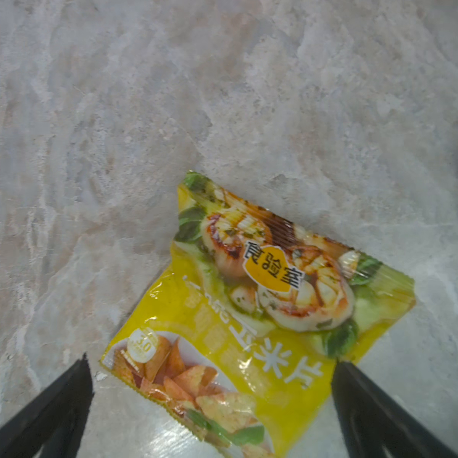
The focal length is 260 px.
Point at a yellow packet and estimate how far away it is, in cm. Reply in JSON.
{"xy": [267, 302], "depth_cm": 12.8}
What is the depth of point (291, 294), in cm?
12.5
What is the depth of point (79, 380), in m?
0.08
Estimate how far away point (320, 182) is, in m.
0.17
